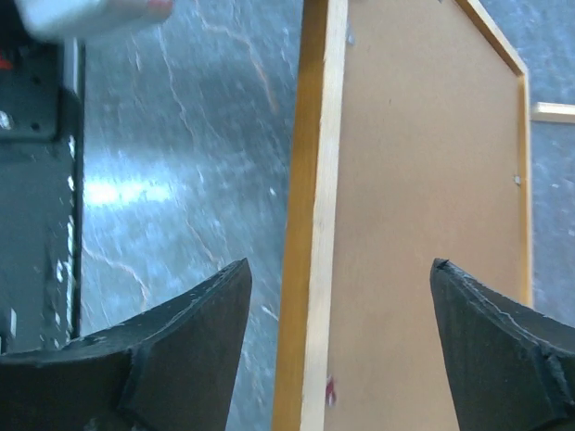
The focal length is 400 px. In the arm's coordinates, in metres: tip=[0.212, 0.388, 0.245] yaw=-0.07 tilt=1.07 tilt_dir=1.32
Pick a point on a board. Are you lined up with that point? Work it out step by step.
Board: pixel (411, 171)
Spot straight below the gripper: (318, 272)
Gap right in the picture ≈ 0.079 m
Gap up in the picture ≈ 0.071 m
Picture right, in the arm's axes = (cos(yaw), sin(yaw)) = (cos(-0.07), sin(-0.07)) = (0.998, -0.070)
Picture up, in the arm's axes = (-sin(yaw), cos(yaw)) = (0.070, 0.998)
Move = gap right × picture right + gap up × picture up = 0.079 × (0.998, -0.070) + 0.071 × (0.070, 0.998) = (0.084, 0.065) m
Goal = tip + move = (0.212, 0.388) + (0.084, 0.065) = (0.296, 0.453) m
Distance to move = √(0.084² + 0.065²) = 0.106 m
Lined up (within 0.02 m)? 0.106 ≥ 0.02, so no
